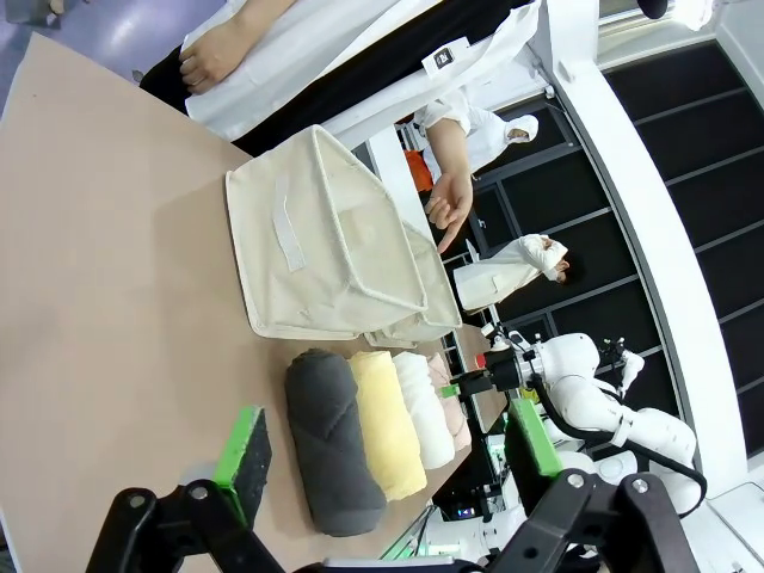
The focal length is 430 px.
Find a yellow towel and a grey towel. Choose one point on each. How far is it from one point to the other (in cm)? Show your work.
Yellow towel: at (388, 418), depth ≈ 57.9 cm
Grey towel: at (336, 443), depth ≈ 42.9 cm
Gap across the image ≈ 5.9 cm
Depth gap = 57.9 - 42.9 = 15.0 cm
Distance = √(gap across the image² + depth gap²) = √(5.9² + 15.0²) = 16.1 cm
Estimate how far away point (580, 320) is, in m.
3.992
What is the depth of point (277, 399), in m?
0.463
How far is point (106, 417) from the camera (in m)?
0.260
